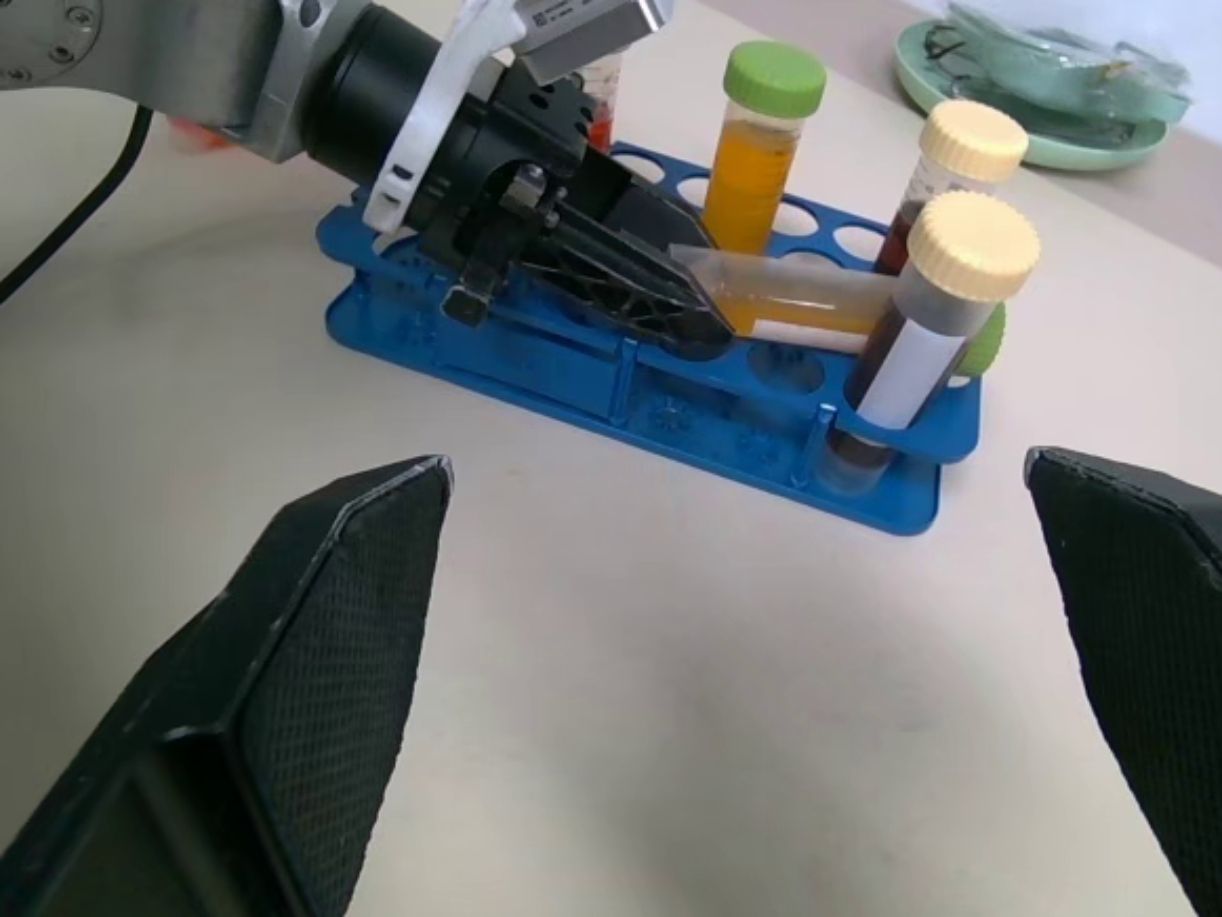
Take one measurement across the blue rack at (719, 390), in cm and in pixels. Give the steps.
Real size ≈ 23.5 cm
Edges: (353, 278), (952, 462)
Size in pixels = √((952 - 353)² + (462 - 278)²) = 627 px
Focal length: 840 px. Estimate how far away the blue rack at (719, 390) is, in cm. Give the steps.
Distance from the camera = focal length · real size / size in pixels = 840 · 23.5 / 627 = 31.5 cm
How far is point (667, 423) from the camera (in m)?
0.311
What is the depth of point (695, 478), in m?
0.304
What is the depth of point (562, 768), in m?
0.224
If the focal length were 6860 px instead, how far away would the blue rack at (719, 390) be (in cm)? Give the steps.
Distance from the camera = focal length · real size / size in pixels = 6860 · 23.5 / 627 = 257.1 cm
